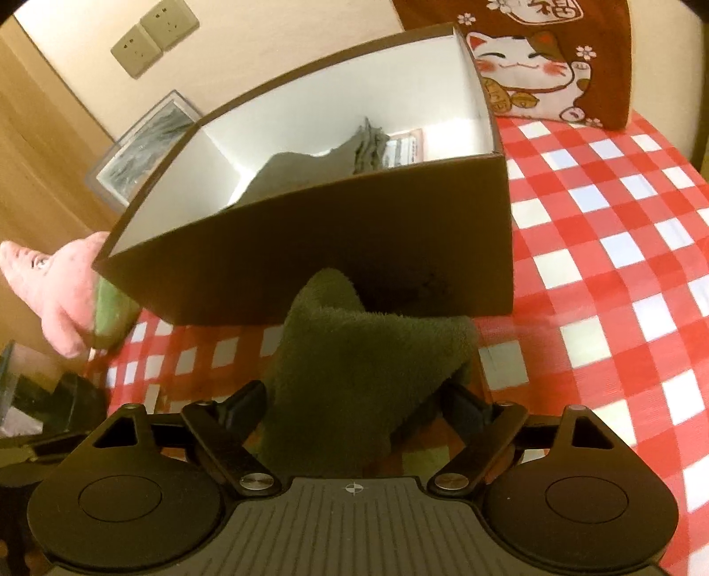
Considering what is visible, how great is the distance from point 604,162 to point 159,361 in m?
0.485

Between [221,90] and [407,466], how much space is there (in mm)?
610

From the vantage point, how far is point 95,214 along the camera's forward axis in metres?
0.456

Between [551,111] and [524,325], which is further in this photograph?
[551,111]

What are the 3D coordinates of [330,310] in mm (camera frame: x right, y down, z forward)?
(-10, 1, 135)

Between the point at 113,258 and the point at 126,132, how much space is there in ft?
1.159

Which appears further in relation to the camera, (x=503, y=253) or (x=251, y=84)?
(x=251, y=84)

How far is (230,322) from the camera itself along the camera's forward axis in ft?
0.936

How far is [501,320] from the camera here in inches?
7.63

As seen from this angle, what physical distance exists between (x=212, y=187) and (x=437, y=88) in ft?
1.001

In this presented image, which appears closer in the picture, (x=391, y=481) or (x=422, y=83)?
(x=391, y=481)

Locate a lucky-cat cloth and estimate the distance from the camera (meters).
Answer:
(531, 58), 0.211 meters

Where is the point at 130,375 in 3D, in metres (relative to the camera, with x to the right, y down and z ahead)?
(-0.267, 0.083, 0.326)

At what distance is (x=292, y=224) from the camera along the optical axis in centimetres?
15.3

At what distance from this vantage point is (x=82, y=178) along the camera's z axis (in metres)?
0.424

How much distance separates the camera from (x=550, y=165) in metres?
0.236

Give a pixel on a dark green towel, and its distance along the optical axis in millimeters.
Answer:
(359, 363), 132 millimeters

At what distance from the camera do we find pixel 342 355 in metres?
0.133

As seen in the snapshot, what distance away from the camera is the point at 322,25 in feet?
1.223
